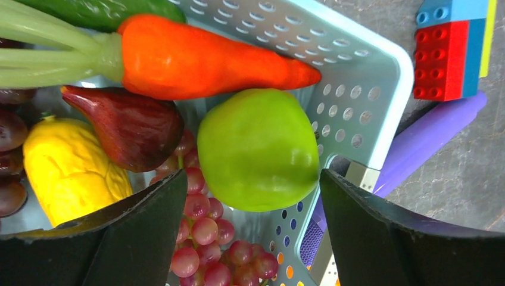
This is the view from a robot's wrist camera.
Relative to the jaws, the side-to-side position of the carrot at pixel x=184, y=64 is 3.3 centimetres to the left.
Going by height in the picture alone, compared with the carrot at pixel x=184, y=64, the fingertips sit lower.
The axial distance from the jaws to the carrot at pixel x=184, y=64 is 2.9 centimetres.
